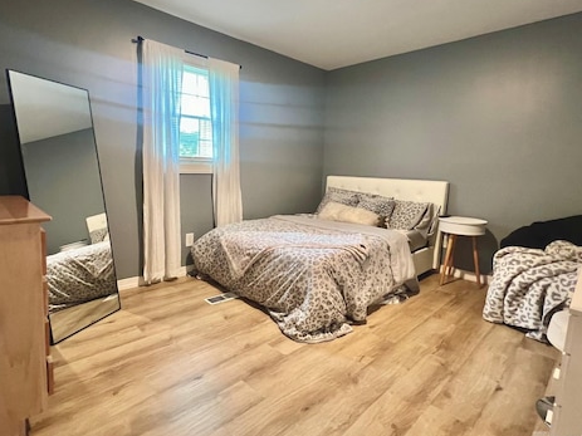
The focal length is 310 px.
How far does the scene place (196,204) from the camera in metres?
3.07

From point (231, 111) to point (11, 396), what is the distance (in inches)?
109

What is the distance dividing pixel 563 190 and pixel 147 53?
12.3 feet

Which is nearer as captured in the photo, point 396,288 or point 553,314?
point 553,314

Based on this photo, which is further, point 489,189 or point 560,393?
point 489,189

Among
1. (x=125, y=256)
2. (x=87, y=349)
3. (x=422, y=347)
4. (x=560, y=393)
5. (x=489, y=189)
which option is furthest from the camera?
(x=489, y=189)

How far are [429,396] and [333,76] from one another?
3.89 metres

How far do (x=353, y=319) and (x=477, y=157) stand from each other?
2.19 metres

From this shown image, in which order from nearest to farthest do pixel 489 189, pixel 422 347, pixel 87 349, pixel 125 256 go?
pixel 87 349
pixel 422 347
pixel 125 256
pixel 489 189

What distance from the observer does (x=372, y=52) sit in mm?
3636

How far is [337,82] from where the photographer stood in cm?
427

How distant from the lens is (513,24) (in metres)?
2.95

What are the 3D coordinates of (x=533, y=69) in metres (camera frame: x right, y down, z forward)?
(2.14, -1.34, 2.98)

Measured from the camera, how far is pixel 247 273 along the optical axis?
8.13 ft

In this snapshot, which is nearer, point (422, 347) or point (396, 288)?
point (422, 347)

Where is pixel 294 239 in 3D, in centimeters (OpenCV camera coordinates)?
(1, 17, 261)

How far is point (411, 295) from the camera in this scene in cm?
295

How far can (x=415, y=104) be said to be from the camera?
3652 millimetres

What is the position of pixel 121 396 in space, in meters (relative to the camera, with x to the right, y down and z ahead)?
(-0.81, 0.84, 1.45)

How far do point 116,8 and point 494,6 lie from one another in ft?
10.0

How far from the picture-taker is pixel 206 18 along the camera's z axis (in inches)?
106

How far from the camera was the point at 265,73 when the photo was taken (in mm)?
3539

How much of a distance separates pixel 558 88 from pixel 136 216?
3.83 m
